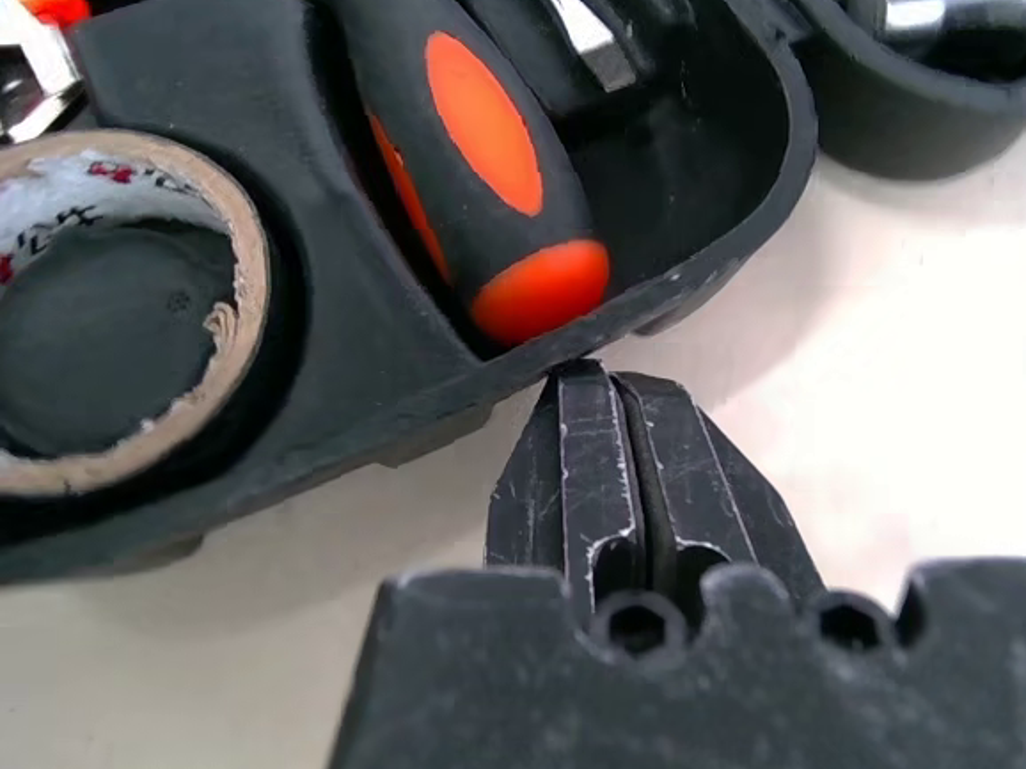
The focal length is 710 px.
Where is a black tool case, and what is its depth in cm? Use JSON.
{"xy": [206, 50], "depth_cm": 10.9}
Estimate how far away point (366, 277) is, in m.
0.098
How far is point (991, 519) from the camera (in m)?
0.117
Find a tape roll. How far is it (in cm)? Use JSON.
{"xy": [80, 180], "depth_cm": 10.1}
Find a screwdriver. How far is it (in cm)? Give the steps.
Pixel: (487, 185)
Edge pixels: (384, 159), (529, 92)
Size in the image = √((529 - 384)² + (159 - 92)²) = 160 px
Physical size ≈ 2.4 cm
Depth = focal length · physical size / size in the image = 710 · 2.4 / 160 = 10.7 cm
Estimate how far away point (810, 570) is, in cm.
6.3
